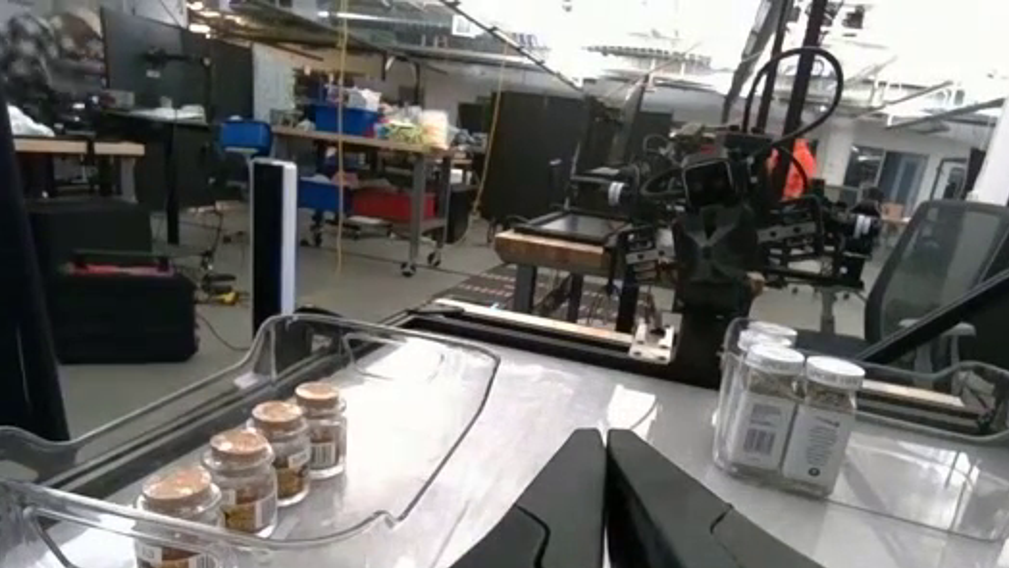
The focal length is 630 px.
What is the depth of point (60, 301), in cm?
258.7
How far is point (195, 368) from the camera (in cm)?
277.4
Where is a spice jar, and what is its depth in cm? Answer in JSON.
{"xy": [280, 422], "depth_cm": 39.7}
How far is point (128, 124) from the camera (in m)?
3.579
